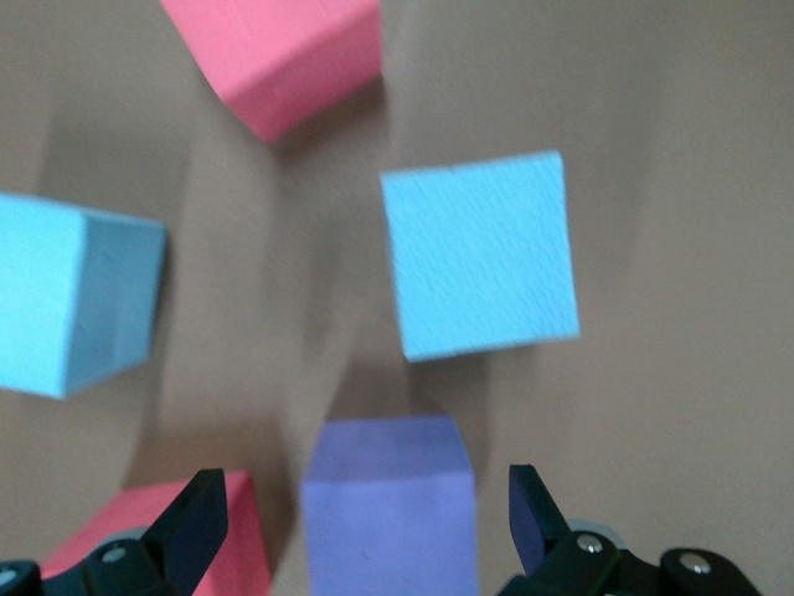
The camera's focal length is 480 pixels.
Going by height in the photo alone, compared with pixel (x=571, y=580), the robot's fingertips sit higher.
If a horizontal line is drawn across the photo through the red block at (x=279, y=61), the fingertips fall below it.
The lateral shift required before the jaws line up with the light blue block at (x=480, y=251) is 4cm to the right.
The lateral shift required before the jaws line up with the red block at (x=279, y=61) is 3cm to the left.
